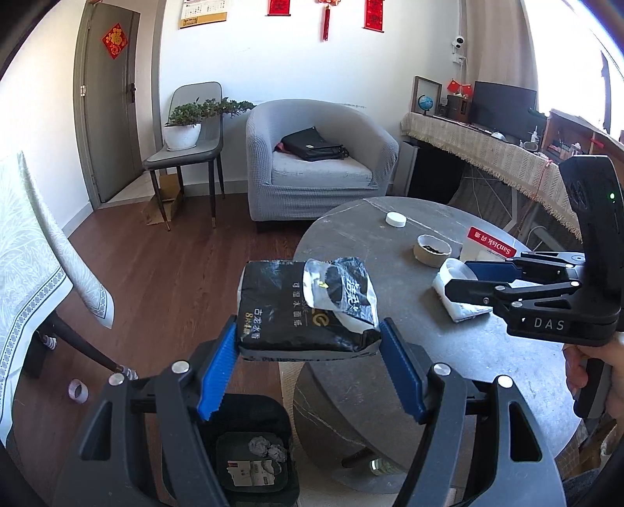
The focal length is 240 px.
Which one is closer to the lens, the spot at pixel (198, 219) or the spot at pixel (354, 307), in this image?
Looks like the spot at pixel (354, 307).
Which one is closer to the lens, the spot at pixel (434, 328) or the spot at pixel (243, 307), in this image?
Looks like the spot at pixel (243, 307).
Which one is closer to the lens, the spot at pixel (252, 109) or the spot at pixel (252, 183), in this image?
Looks like the spot at pixel (252, 183).
